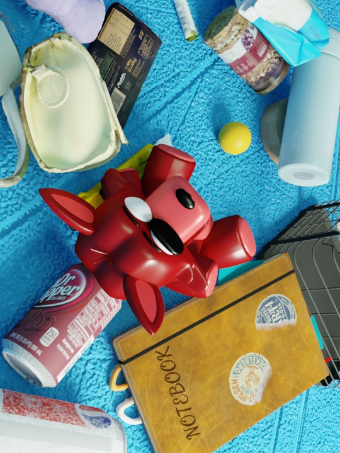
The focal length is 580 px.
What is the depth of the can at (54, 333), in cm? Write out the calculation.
Edge pixels: (99, 285), (18, 373)
Physical size ≈ 11.1 cm
Size in the image = √((99 - 18)² + (373 - 285)²) = 120 px
Depth = focal length × physical size / size in the image = 580 × 11.1 / 120 = 53.6 cm
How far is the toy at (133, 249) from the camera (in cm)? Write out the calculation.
Edge pixels: (43, 188), (157, 332)
Physical size ≈ 17.4 cm
Size in the image = √((157 - 43)² + (332 - 188)²) = 184 px
Depth = focal length × physical size / size in the image = 580 × 17.4 / 184 = 54.8 cm
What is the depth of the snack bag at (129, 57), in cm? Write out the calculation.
Edge pixels: (115, 2), (122, 127)
Physical size ≈ 13.6 cm
Size in the image = √((122 - 115)² + (127 - 2)²) = 125 px
Depth = focal length × physical size / size in the image = 580 × 13.6 / 125 = 63.1 cm
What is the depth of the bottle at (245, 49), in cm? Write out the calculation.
Edge pixels: (214, 19), (279, 84)
Physical size ≈ 11.7 cm
Size in the image = √((279 - 214)² + (84 - 19)²) = 92 px
Depth = focal length × physical size / size in the image = 580 × 11.7 / 92 = 73.8 cm
